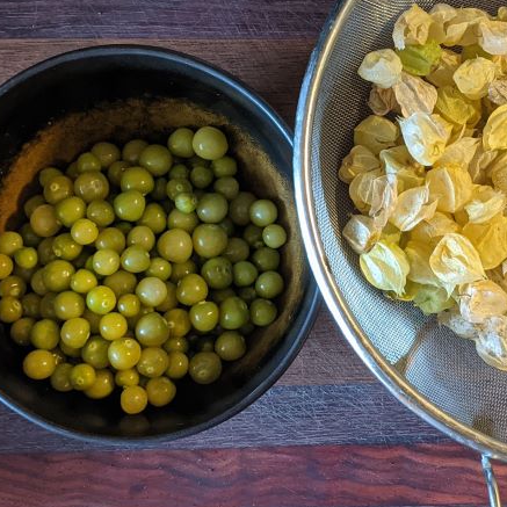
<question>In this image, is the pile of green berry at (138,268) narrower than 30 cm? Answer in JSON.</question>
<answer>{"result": true}</answer>
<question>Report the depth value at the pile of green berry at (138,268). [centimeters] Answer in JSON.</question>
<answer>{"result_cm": 52.3}</answer>
